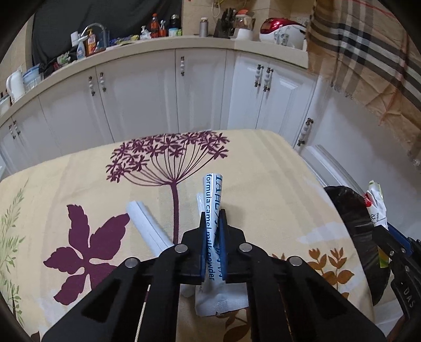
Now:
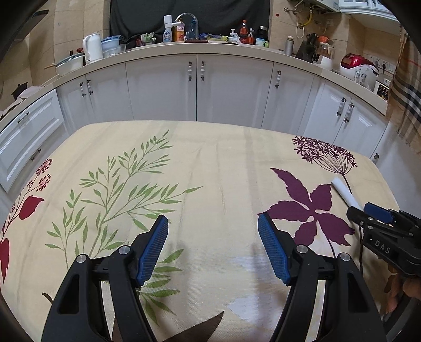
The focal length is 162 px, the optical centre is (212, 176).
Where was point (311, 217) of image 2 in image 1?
[81, 269]
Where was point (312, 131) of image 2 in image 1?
[237, 109]
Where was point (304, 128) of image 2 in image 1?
[227, 108]
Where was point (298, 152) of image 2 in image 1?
[109, 169]
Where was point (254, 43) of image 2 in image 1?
[167, 35]
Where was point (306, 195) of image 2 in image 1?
[86, 237]
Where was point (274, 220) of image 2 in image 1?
[50, 269]
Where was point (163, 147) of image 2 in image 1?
[20, 200]
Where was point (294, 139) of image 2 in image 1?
[117, 149]
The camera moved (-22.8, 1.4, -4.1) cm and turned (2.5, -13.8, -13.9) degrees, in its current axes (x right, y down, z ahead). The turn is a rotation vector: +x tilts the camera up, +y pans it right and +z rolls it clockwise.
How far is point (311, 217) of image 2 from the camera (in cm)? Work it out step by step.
Same point in image 1: (81, 269)
Lens distortion: too large to triangulate
Estimated depth ≈ 15.8 cm
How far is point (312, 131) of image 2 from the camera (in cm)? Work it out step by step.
Same point in image 1: (237, 109)
Lens distortion: too large to triangulate
Estimated depth ≈ 92.8 cm
